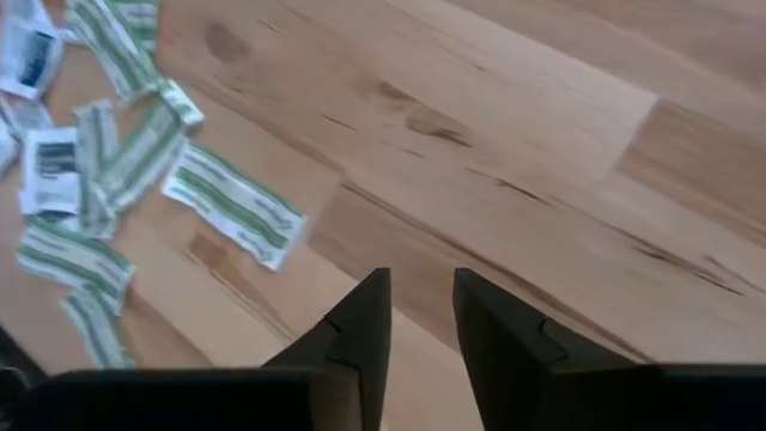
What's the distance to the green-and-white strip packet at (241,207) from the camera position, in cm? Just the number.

20.8

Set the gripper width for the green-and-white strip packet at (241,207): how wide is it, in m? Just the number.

0.034

